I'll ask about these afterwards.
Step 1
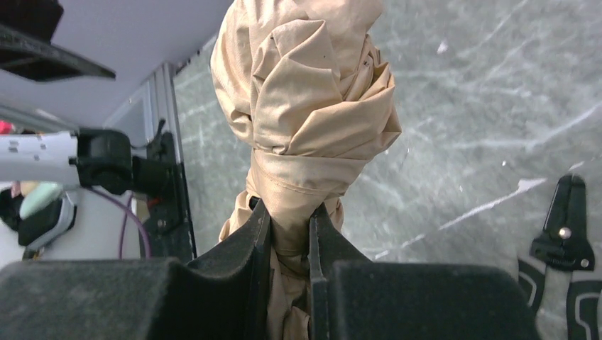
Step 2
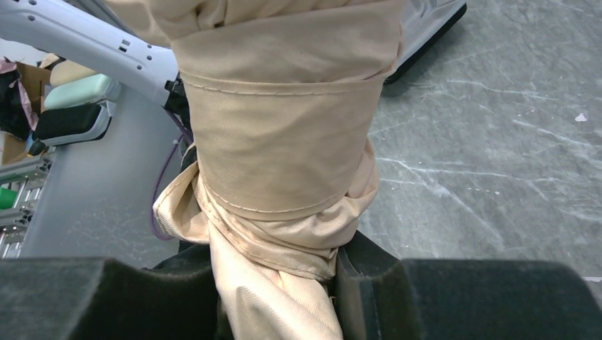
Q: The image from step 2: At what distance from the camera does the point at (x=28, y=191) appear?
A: 66.9 cm.
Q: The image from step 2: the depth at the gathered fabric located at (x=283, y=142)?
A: 7.3 cm.
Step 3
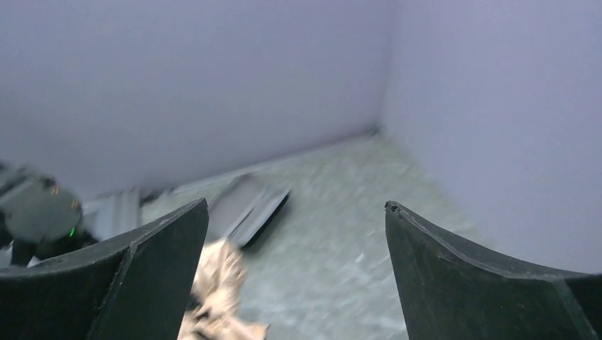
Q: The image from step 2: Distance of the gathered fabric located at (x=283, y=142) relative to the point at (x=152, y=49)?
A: 39.8 cm.
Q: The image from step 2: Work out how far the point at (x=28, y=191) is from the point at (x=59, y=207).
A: 13.0 cm.
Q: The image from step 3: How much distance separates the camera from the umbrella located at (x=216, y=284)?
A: 41.7 cm.
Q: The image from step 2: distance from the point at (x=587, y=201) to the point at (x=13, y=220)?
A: 94.4 cm.
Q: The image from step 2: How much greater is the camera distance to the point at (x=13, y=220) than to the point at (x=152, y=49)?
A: 22.6 cm.
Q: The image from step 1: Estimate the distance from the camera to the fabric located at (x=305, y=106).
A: 10.4 cm.
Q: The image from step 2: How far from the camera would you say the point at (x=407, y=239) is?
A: 37.4 cm.
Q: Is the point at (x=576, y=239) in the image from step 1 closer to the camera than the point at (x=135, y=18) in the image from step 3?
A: Yes.
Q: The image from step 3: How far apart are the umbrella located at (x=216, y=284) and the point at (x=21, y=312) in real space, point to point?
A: 39.1 cm.
